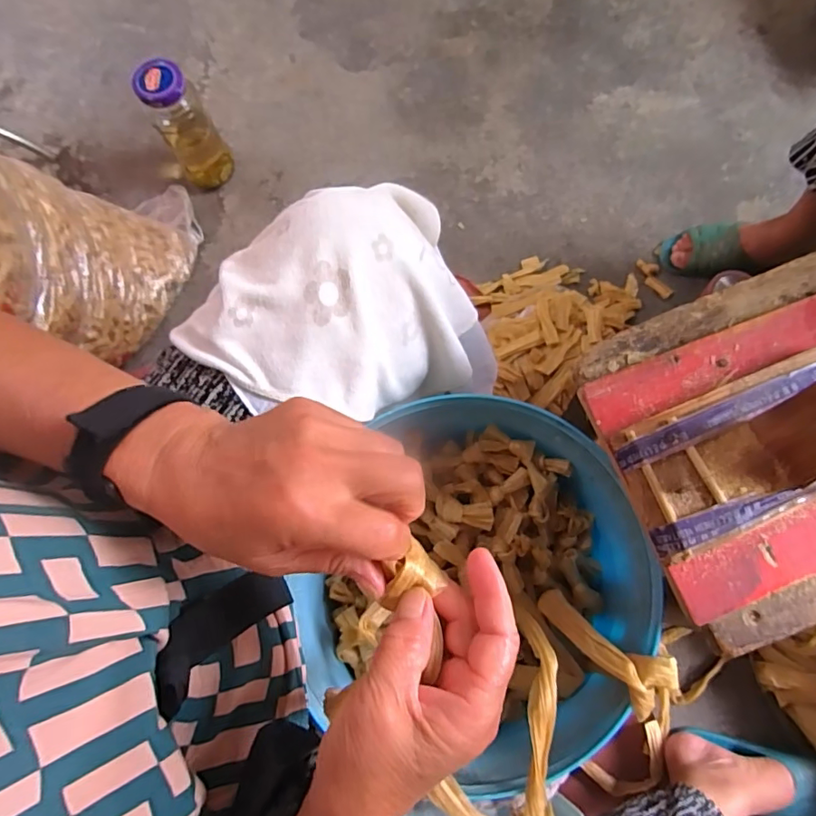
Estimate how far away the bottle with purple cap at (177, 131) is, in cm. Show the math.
Edge pixels: (146, 60), (220, 188)
Physical size ≈ 23.7 cm
Apparent size = √((220 − 146)² + (188 − 60)²) = 148 px
Focal length ≈ 510 px
Distance from the camera = focal length × physical size / apparent size = 510 × 23.7 / 148 = 81.7 cm
